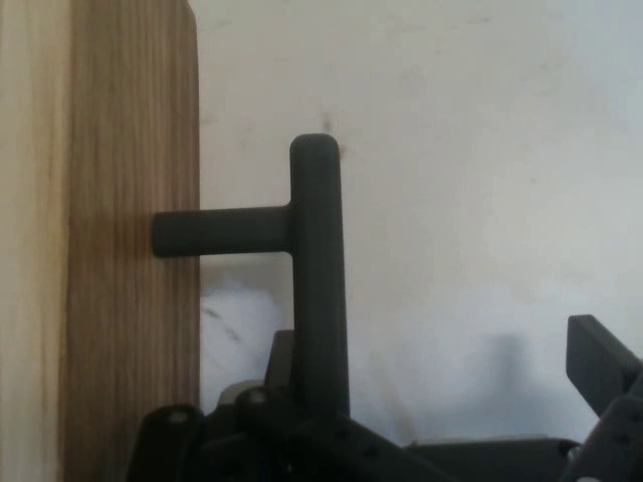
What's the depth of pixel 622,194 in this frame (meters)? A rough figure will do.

0.24

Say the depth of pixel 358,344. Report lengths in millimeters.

237

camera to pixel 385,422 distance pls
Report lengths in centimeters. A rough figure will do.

23

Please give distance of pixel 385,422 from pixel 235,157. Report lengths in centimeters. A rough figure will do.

12

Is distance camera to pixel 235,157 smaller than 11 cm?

No.

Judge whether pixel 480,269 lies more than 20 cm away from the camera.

Yes.

